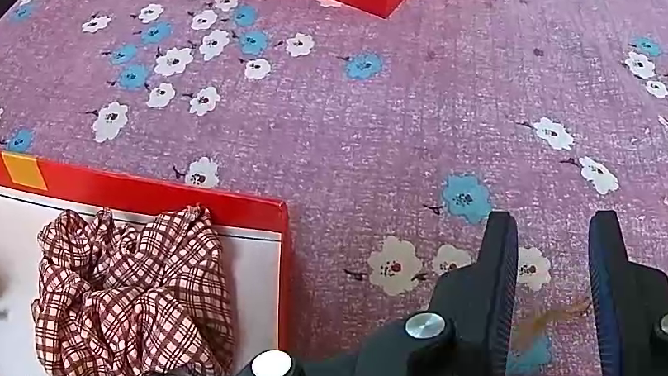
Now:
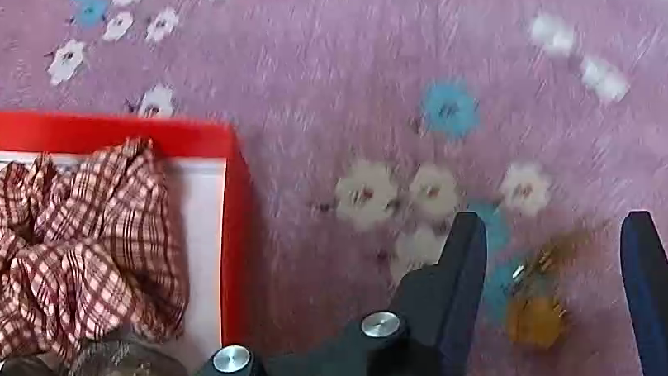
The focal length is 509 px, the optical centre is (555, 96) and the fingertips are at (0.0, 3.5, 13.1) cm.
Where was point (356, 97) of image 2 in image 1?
[384, 182]
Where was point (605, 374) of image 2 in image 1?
out of view
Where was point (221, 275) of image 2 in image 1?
[278, 330]
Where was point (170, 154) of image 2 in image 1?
[222, 220]
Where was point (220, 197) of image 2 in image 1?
[275, 264]
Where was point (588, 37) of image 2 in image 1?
[587, 134]
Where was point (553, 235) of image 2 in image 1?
[554, 308]
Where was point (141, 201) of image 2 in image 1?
[202, 260]
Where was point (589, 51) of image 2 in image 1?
[588, 147]
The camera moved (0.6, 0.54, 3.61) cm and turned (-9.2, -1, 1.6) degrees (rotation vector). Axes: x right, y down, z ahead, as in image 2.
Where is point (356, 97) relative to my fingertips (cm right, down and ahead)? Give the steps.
Match in image 1: (384, 182)
Lens distortion: small
With the camera's turn undone = (384, 182) rotated by (9.2, 1, -1.6) degrees = (398, 104)
Disparity in x = 398 - 356 = 42 px
Pixels from centre = 398 - 555 = -157 px
Depth = (focal length · move right - pixels from centre · move ahead) / disparity = (509 · 0.6 - (-157) · 3.61) / 42 = (305.4 - (-566.77)) / 42 = 872.17 / 42 = 20.8 cm
Right of the camera ≈ -8.6 cm
Down from the camera ≈ 0.0 cm
Offset = (right, down, depth) - fingertips = (-8.6, 0.0, 20.8) - (0.0, 3.5, 13.1) = (-8.6, -3.5, 7.7) cm
Would closing now pinch that exact spot? no
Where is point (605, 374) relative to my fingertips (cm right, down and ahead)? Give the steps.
Match in image 1: out of view, so can't triangulate
Estimated depth ≈ 15.5 cm
Right of the camera ≈ 1.7 cm
Down from the camera ≈ 9.5 cm
Offset = (right, down, depth) - fingertips = (1.7, 9.5, 15.5) - (0.0, 3.5, 13.1) = (1.7, 6.0, 2.4) cm
Would closing now pinch that exact spot? no
